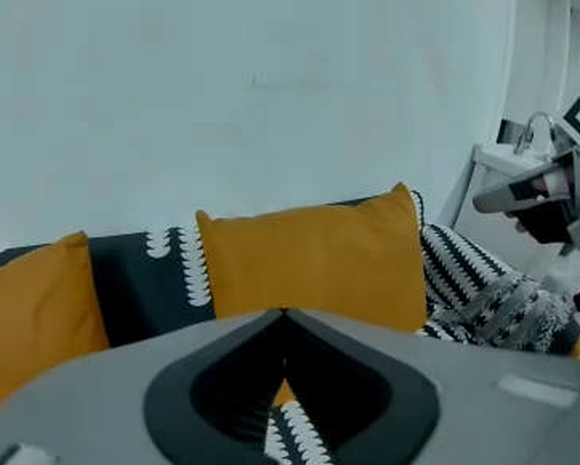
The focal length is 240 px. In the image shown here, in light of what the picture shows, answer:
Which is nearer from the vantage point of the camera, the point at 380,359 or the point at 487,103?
the point at 380,359

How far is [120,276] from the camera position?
40.5 cm

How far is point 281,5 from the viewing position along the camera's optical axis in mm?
342

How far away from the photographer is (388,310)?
508 mm

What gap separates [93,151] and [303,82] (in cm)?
43.5

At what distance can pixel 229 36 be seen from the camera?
344 mm

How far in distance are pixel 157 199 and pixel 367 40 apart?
1.936 ft

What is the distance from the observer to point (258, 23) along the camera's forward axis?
348 mm

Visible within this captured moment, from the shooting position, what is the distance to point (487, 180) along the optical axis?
2.794 feet

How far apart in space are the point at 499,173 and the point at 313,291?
96.9 cm

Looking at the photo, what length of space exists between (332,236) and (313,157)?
0.21 meters

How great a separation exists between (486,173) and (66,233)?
140.1cm

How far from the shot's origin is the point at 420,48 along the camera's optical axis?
1.653 feet

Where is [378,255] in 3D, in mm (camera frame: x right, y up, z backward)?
(176, -49, -467)

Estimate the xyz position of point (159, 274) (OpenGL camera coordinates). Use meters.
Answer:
(-0.249, -0.087, -0.434)

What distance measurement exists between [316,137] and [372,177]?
8.71 inches

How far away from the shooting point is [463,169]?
2.790ft

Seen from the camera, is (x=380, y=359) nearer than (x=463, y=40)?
Yes

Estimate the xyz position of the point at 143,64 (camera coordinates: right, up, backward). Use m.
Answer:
(-0.255, 0.279, -0.314)

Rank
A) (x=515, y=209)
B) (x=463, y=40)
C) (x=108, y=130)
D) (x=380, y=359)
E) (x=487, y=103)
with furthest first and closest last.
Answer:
(x=487, y=103)
(x=463, y=40)
(x=108, y=130)
(x=515, y=209)
(x=380, y=359)

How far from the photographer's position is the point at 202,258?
0.46 m

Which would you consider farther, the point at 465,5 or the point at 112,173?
the point at 465,5

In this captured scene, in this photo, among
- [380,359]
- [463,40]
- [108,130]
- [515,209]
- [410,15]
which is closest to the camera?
[380,359]
